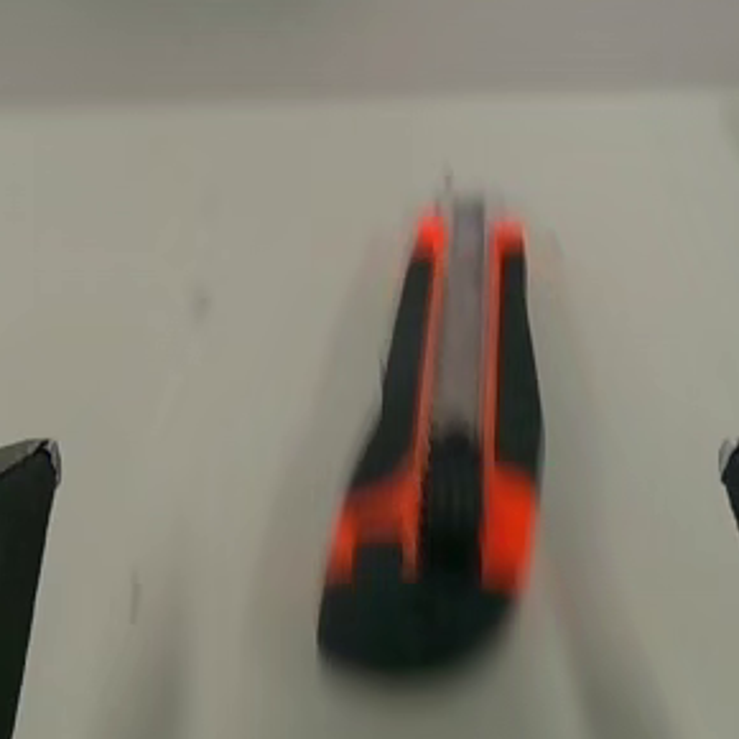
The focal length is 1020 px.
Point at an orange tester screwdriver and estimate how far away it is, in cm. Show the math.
Position in the image: (439, 516)
Edges: (377, 422), (538, 462)
Size in the image = sqrt((538 - 377)**2 + (462 - 422)**2) = 166 px
True size ~ 3.1 cm
Depth = focal length * true size / size in the image = 1020 * 3.1 / 166 = 19.0 cm
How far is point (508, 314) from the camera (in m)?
0.215
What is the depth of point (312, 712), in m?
0.159
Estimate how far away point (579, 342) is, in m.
0.219
